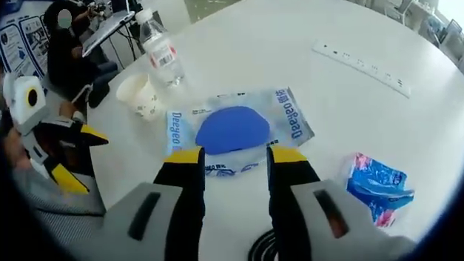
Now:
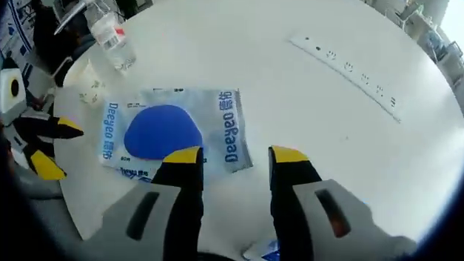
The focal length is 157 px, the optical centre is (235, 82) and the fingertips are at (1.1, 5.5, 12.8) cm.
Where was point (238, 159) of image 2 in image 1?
[303, 134]
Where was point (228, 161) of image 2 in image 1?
[294, 137]
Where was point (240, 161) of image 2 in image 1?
[304, 134]
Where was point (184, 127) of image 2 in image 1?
[254, 120]
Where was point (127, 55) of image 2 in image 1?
[178, 71]
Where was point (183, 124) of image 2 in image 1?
[253, 119]
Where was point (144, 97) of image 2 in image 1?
[208, 103]
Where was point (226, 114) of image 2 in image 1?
[286, 104]
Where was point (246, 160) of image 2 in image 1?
[309, 132]
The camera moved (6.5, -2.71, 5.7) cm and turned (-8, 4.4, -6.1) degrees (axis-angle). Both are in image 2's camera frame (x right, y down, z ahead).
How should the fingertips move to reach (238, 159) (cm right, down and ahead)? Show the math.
In image 1: (303, 134)
Lens distortion: too large to triangulate
Estimated depth: about 14.5 cm
Right of the camera: about 0.3 cm
Down from the camera: about 7.9 cm
Offset = (right, down, depth) - fingertips = (0.3, 7.9, 14.5) - (1.1, 5.5, 12.8) = (-0.8, 2.4, 1.7) cm
Between the fingers? no
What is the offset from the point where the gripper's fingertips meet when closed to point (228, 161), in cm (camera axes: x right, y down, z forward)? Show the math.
In image 1: (294, 137)
Lens distortion: too large to triangulate
Estimated depth: about 14.6 cm
Right of the camera: about -0.8 cm
Down from the camera: about 8.1 cm
Offset = (right, down, depth) - fingertips = (-0.8, 8.1, 14.6) - (1.1, 5.5, 12.8) = (-1.9, 2.6, 1.8) cm
Between the fingers? no
